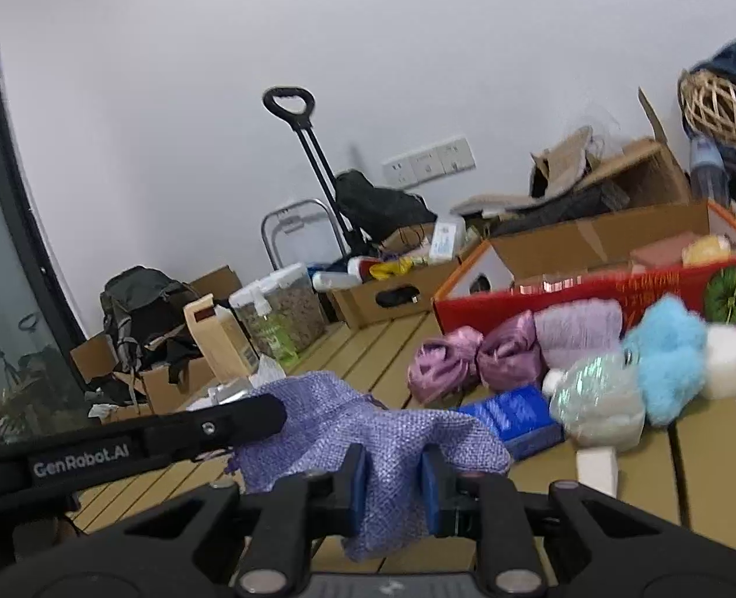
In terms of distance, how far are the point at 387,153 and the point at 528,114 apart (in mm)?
406

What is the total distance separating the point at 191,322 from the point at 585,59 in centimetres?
103.9

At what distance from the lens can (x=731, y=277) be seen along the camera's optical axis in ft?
0.864

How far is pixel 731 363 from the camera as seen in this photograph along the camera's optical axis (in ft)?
0.706

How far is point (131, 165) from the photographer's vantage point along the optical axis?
5.299 ft

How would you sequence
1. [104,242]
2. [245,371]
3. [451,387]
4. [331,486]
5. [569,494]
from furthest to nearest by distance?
1. [104,242]
2. [245,371]
3. [451,387]
4. [331,486]
5. [569,494]

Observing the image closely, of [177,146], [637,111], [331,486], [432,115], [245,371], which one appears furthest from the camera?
[177,146]

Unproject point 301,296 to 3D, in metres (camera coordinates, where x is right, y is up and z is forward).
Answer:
(-0.109, 0.005, 0.709)

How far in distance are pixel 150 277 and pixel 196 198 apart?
0.366m

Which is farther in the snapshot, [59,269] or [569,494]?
[59,269]

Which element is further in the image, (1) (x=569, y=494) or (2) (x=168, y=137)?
(2) (x=168, y=137)

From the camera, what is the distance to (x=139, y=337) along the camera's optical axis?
141.1cm

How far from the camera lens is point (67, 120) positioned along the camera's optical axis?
1549 millimetres

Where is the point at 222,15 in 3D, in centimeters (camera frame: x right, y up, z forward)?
(-50.3, 98.0, 119.0)

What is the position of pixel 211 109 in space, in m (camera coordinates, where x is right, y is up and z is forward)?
(-0.548, 0.675, 1.353)

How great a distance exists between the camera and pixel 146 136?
152.2 cm

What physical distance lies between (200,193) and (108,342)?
723mm

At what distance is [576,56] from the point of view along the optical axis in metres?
0.856

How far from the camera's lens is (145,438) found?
18.2cm

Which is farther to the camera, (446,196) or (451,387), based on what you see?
(446,196)

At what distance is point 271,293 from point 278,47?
3.111 ft

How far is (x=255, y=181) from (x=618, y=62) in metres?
1.149

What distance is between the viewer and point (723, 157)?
54.3cm
